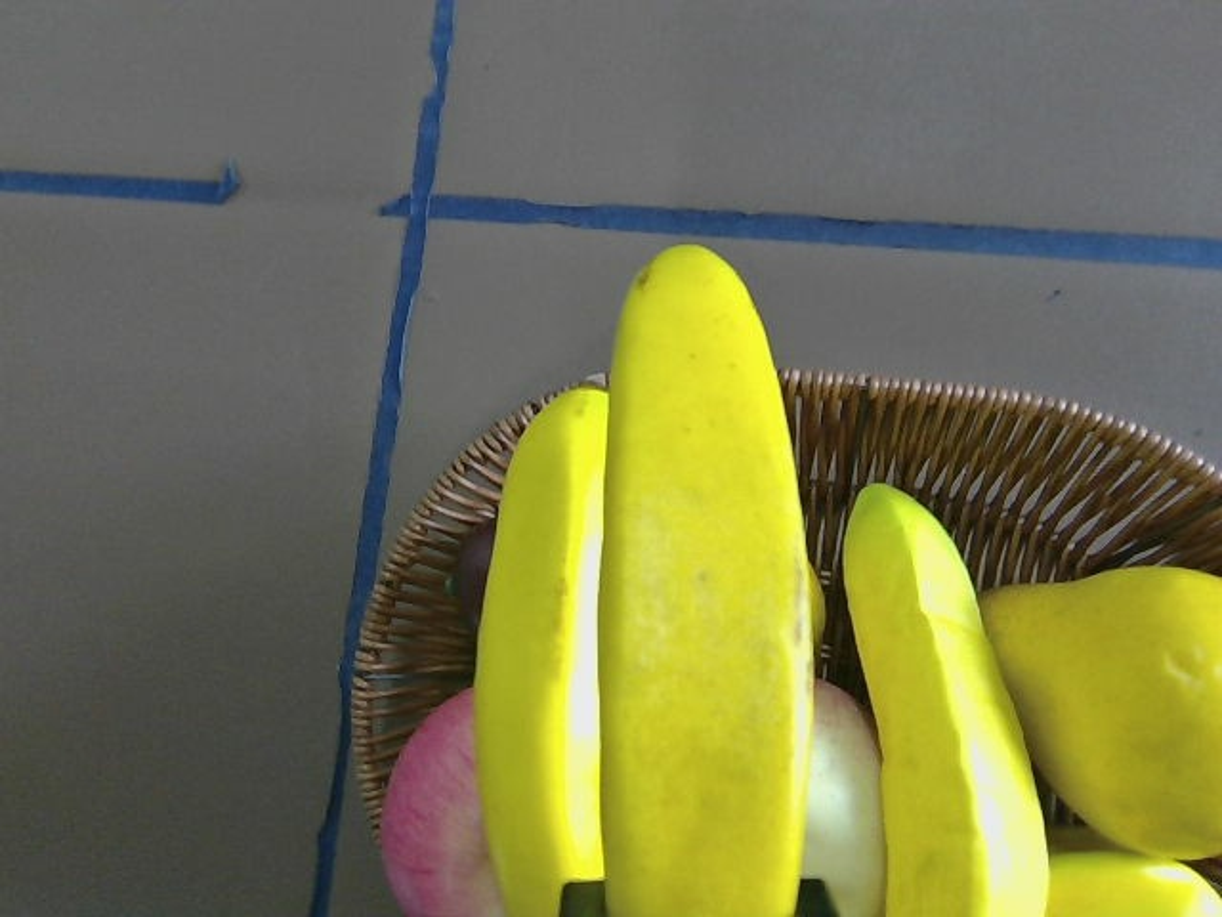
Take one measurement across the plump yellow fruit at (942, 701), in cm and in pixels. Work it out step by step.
Physical span ≈ 3.6 cm
Opposite edges: (874, 710), (1007, 693)
Span in pixels = √((1007 - 874)² + (710 - 693)²) = 134 px
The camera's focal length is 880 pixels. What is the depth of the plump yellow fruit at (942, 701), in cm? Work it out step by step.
Depth = focal length × physical span / span in pixels = 880 × 3.6 / 134 = 23.6 cm
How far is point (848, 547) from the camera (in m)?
0.283
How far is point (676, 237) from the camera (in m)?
0.337
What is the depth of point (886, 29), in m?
0.324
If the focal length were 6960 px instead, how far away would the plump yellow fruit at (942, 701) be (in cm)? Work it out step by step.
Depth = focal length × physical span / span in pixels = 6960 × 3.6 / 134 = 187.0 cm
